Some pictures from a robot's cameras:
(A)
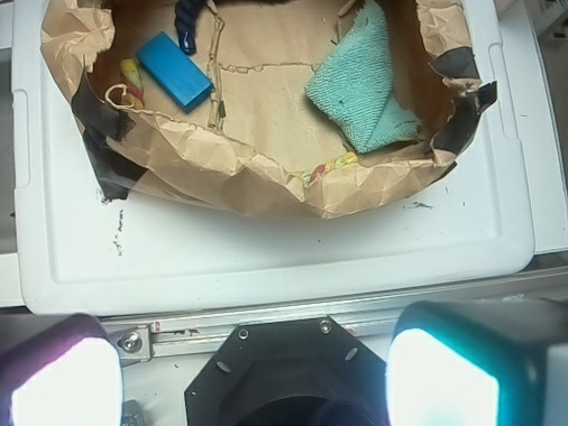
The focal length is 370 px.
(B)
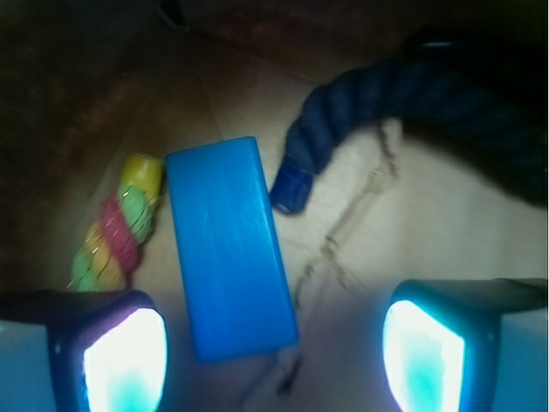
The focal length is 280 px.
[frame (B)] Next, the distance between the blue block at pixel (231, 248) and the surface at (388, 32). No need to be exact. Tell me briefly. Roughly 96 mm in a straight line.
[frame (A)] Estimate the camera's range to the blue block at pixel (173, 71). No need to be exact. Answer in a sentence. The camera is 282 mm from the blue block at pixel (173, 71).
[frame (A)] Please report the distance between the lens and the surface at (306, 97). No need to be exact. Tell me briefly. Depth: 303 mm.
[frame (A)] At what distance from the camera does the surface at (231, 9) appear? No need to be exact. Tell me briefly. Depth: 303 mm.
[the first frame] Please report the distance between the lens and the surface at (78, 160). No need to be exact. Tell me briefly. Somewhere near 290 mm.
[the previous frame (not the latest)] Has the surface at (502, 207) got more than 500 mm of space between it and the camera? No.
